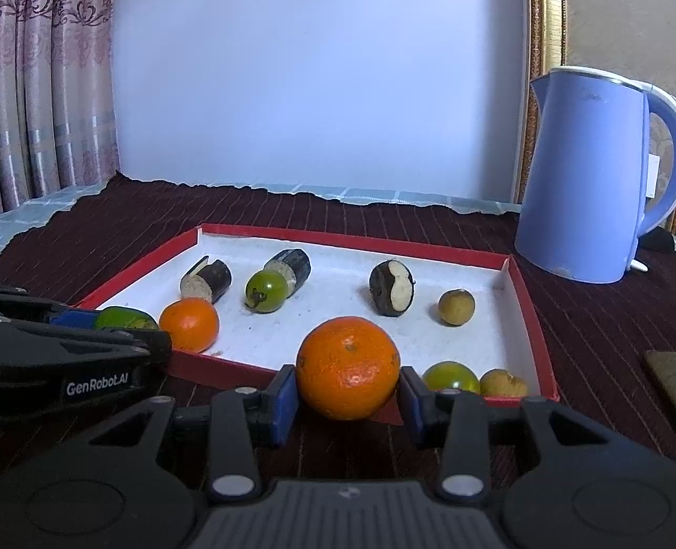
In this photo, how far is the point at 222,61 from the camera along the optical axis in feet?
2.95

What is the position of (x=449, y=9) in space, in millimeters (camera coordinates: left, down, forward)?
(-236, -578, 682)

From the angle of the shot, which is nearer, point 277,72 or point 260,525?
point 260,525

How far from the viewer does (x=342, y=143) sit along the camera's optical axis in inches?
35.28

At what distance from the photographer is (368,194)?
65.6 centimetres

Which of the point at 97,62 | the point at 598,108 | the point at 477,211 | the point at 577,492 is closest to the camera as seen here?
the point at 577,492

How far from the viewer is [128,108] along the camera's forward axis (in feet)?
3.44

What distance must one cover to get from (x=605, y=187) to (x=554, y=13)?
458 millimetres

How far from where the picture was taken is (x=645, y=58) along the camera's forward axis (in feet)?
1.62

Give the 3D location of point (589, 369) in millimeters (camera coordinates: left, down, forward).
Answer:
(-182, 69, 235)

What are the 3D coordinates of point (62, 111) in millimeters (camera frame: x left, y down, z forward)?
(857, -505, 910)

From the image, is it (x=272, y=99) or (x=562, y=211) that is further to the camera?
(x=272, y=99)

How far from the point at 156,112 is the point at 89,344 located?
3.748ft

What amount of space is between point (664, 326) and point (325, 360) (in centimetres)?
34.9

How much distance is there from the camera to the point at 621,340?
0.26 metres

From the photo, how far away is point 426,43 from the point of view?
73.4 cm

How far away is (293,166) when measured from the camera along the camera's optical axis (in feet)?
3.15

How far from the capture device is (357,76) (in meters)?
0.82

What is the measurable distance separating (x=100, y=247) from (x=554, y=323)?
0.51m

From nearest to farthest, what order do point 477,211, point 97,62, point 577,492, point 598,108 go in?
point 577,492 → point 598,108 → point 477,211 → point 97,62

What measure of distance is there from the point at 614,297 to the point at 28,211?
998 mm

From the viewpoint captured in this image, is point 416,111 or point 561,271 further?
point 416,111

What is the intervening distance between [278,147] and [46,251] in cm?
65.1
